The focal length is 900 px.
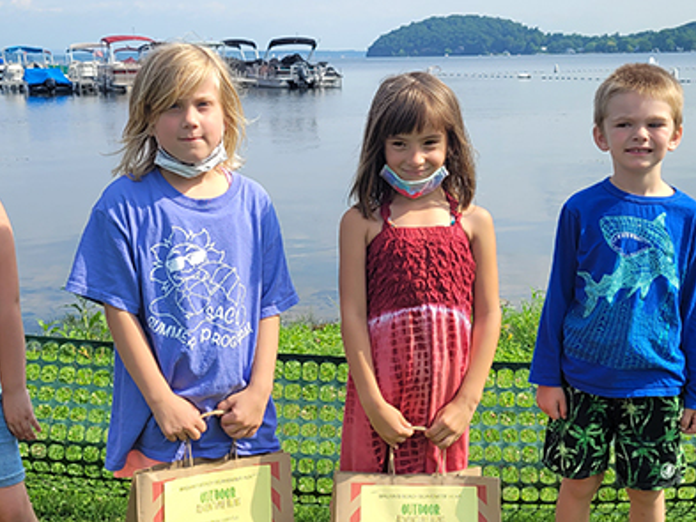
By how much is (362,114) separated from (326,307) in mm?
29845

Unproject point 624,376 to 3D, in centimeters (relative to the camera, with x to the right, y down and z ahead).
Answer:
(89, 38, 301)

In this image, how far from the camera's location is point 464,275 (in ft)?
9.20

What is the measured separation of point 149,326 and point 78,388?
5.86ft

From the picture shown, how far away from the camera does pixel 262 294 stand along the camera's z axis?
2762 millimetres

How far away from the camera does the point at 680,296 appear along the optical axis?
10.0 ft

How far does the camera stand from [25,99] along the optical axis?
177ft

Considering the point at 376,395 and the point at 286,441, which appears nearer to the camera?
the point at 376,395

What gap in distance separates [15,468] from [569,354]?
186 centimetres

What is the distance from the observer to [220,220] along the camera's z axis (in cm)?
265

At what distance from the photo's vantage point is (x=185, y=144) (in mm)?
2603

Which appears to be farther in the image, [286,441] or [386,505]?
[286,441]

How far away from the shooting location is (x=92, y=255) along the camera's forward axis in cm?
254

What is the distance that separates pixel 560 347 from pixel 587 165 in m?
16.3

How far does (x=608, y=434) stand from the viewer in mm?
3086

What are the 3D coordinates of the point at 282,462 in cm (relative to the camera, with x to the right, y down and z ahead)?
(-20, 61, 268)

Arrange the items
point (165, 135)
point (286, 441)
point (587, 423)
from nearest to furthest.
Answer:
point (165, 135) → point (587, 423) → point (286, 441)

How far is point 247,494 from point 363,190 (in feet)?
3.28

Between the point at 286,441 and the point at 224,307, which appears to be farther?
the point at 286,441

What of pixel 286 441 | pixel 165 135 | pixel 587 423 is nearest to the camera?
pixel 165 135

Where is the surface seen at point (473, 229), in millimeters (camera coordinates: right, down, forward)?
(383, -96, 2855)

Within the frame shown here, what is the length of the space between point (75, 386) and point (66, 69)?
64.6m

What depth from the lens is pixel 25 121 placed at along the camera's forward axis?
3494 centimetres
